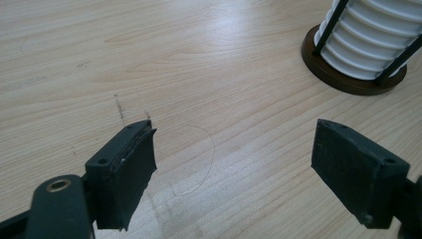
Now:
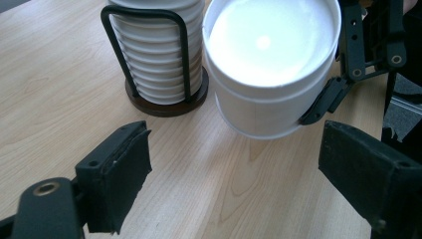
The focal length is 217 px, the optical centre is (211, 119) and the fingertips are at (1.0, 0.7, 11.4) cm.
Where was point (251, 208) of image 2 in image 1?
out of view
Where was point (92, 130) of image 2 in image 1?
[258, 71]
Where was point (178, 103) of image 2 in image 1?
[364, 80]
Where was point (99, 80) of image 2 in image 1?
[273, 28]
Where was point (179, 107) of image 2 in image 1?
[362, 85]
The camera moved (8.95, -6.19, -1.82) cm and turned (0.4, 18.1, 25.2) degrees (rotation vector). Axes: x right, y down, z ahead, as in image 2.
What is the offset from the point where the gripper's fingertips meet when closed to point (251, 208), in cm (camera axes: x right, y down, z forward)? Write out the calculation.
Same point in image 1: out of view, so can't triangulate
Depth by eye: about 20.8 cm
Right of the camera = (x - centre x) * depth / focal length = (251 - 211) * 20.8 / 217 = 3.8 cm
Down from the camera = (y - centre y) * depth / focal length = (208 - 119) * 20.8 / 217 = 8.5 cm
From the fingertips = (right, down, depth) - fingertips = (3.8, 8.5, 20.8) - (1.0, 0.7, 11.4) = (2.8, 7.8, 9.4) cm
Between the fingers? no
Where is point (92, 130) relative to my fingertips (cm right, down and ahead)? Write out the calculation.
Same point in image 1: (258, 71)
Lens distortion: small
With the camera's turn undone = (258, 71) rotated by (-0.4, -18.1, -25.2) degrees = (166, 72)
Disparity in x = 166 - 92 = 74 px
Pixels from centre = 166 - 211 = -45 px
Depth = (focal length * move right - pixels from centre * move ahead) / disparity = (217 * 8.95 - (-45) * (-1.82)) / 74 = (1942.15 - 81.9) / 74 = 1860.25 / 74 = 25.1 cm
Right of the camera = (x - centre x) * depth / focal length = (92 - 211) * 25.1 / 217 = -13.8 cm
Down from the camera = (y - centre y) * depth / focal length = (130 - 119) * 25.1 / 217 = 1.3 cm
From the fingertips = (right, down, depth) - fingertips = (-13.8, 1.3, 25.1) - (1.0, 0.7, 11.4) = (-14.8, 0.6, 13.7) cm
Between the fingers? no
